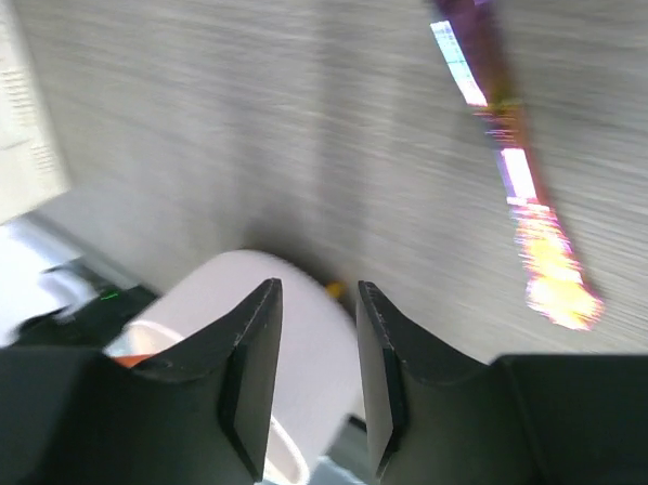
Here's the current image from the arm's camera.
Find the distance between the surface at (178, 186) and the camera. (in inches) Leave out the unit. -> 12.9
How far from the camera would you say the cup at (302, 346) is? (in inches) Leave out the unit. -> 9.6
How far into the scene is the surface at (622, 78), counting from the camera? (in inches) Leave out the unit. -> 5.1
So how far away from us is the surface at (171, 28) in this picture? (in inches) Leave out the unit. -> 9.0
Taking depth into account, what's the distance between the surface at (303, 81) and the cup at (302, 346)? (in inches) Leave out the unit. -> 5.6
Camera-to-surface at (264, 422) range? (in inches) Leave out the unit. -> 4.4
